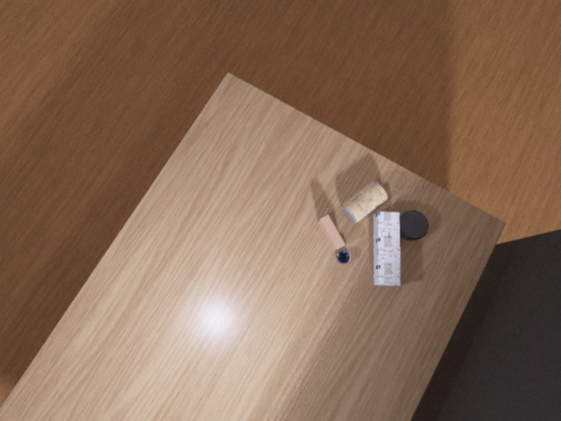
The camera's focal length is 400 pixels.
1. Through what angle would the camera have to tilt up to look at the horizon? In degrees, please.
78
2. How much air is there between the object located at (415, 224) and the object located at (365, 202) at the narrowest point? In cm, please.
6.0
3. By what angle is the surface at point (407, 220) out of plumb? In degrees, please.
89
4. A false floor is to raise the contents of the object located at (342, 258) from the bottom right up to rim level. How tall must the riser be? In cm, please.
3.2
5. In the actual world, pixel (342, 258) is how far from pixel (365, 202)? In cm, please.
17.3
